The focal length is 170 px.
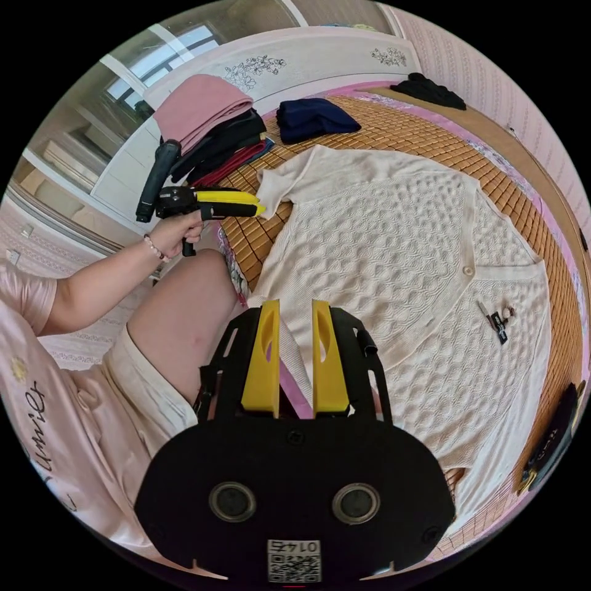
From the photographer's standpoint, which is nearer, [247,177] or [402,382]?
[402,382]

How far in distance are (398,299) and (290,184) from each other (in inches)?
13.57

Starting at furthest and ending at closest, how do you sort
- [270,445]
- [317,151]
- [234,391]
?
[317,151] > [234,391] > [270,445]

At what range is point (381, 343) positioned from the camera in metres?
0.232

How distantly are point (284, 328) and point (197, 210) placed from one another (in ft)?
0.752

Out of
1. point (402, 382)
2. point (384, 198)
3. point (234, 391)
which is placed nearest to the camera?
point (234, 391)

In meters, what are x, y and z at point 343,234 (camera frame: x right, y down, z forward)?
(0.085, -0.123, 0.293)

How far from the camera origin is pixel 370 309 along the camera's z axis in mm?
249

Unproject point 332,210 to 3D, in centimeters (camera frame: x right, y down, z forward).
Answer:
(7.2, -18.3, 31.0)

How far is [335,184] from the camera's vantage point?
1.066 feet

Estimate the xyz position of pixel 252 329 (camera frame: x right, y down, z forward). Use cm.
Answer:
(-2.4, 1.4, 9.1)

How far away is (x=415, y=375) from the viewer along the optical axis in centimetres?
20.7

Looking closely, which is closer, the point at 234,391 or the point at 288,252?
the point at 234,391

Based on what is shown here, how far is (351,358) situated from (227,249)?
400mm

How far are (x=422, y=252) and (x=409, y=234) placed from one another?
0.131 feet

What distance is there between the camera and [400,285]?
0.794 ft

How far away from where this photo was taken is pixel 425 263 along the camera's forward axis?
9.34 inches

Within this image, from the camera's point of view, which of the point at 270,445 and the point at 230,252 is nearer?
the point at 270,445

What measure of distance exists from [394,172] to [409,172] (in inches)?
1.63

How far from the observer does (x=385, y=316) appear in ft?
0.784

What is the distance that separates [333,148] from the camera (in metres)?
0.379

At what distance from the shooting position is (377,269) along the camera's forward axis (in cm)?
25.8

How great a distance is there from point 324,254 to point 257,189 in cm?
28.8
